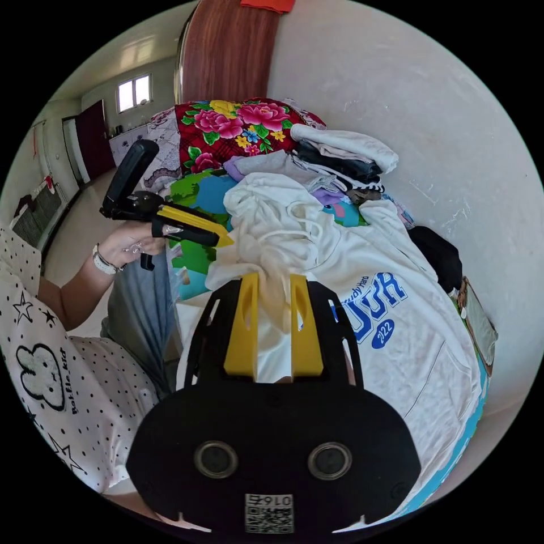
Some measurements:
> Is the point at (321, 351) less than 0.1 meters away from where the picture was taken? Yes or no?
Yes
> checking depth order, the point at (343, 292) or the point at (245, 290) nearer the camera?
point at (245, 290)
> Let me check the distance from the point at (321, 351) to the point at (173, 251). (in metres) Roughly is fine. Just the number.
0.37
